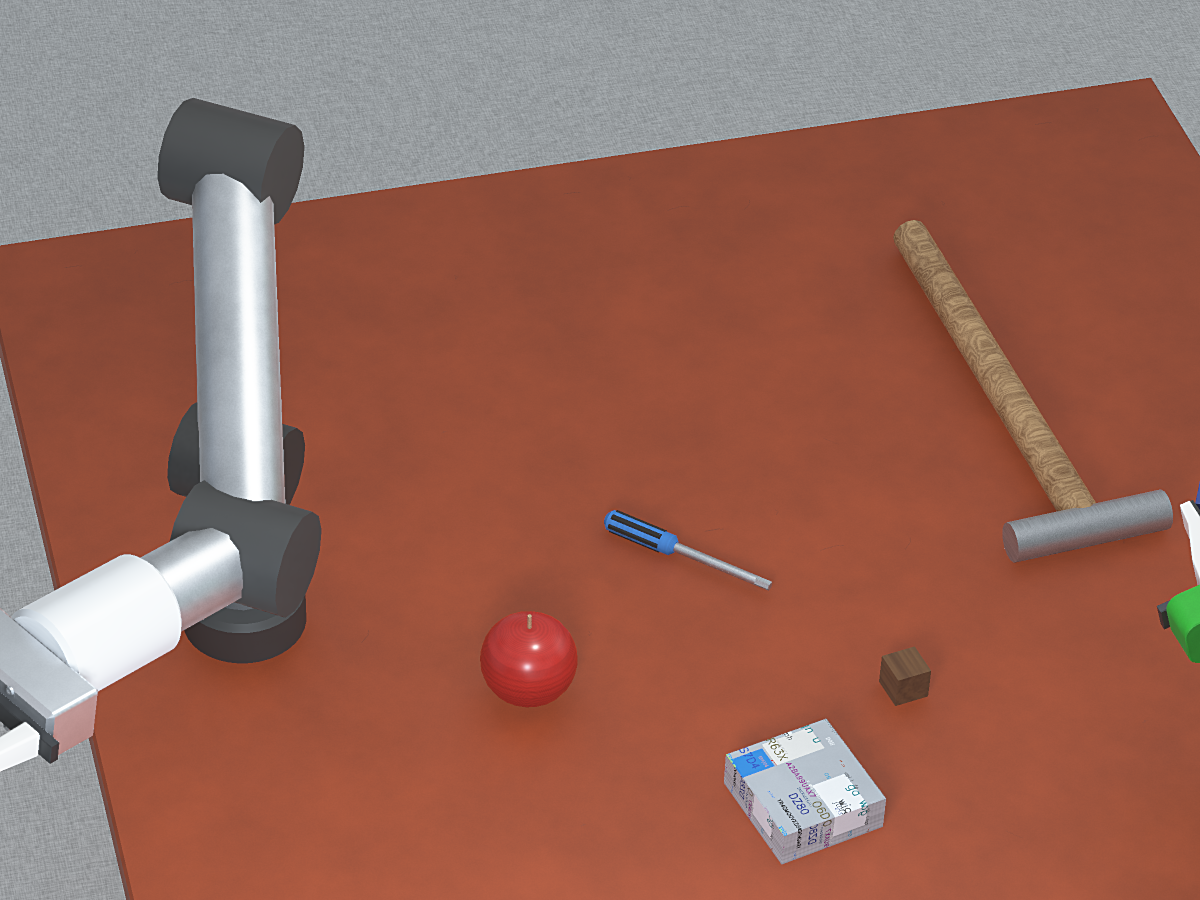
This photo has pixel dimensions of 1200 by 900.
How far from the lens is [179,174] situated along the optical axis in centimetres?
213.4

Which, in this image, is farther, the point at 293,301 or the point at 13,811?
the point at 13,811

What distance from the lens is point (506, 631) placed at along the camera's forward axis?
2317mm

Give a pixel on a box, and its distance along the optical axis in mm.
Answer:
[804, 791], 2260 mm

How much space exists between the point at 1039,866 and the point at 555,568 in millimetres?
385

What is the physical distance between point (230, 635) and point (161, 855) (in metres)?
0.16

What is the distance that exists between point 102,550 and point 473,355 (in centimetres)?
31.0

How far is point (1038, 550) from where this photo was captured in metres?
2.44

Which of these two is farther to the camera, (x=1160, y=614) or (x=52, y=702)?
(x=1160, y=614)

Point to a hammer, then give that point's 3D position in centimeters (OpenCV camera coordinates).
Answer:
(1026, 425), at (28.6, -1.6, 251.5)

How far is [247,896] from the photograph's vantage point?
2223 mm

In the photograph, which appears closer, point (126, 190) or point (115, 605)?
point (115, 605)

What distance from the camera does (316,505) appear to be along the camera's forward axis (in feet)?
8.11

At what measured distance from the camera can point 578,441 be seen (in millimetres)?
2526

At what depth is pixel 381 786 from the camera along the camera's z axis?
229.1 cm

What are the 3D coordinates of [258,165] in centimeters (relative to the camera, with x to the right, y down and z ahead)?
(-19.3, -16.1, 211.8)

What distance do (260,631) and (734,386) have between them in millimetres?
412

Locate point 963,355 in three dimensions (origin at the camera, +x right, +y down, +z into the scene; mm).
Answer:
(251, -65, 2587)

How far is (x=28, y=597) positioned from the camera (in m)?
3.68
